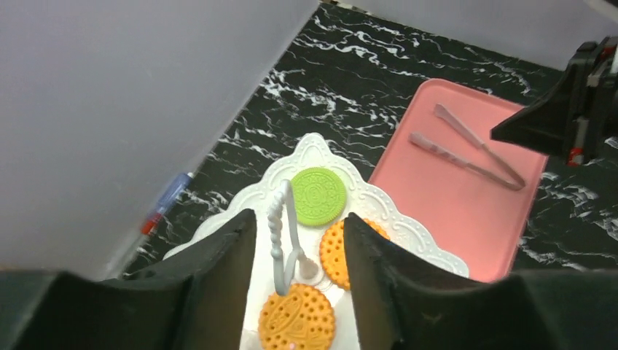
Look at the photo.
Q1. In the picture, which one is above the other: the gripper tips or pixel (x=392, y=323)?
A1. the gripper tips

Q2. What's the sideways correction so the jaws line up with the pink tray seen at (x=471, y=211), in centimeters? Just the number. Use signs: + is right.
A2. 25.1

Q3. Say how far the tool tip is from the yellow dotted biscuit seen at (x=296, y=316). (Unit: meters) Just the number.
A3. 0.079

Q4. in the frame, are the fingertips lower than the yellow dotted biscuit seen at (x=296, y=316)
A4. no

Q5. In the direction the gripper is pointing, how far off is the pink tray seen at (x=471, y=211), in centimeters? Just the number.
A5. 17.7

